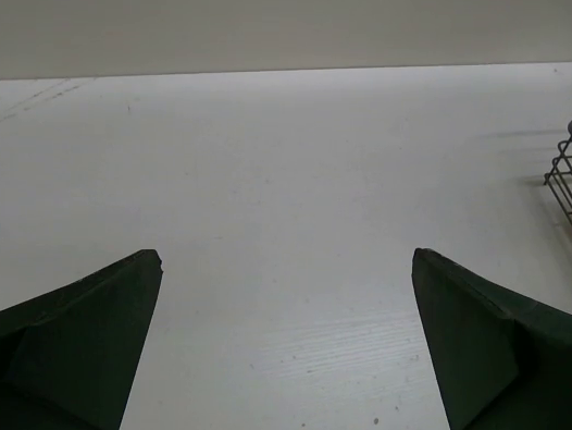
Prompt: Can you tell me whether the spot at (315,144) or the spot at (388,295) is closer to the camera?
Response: spot at (388,295)

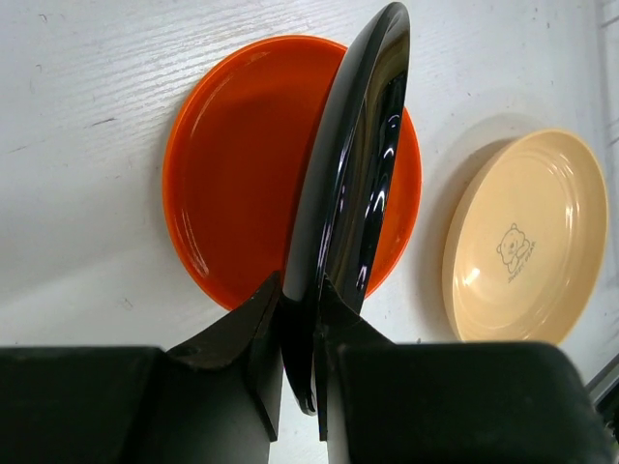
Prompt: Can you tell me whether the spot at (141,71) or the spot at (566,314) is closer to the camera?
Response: spot at (141,71)

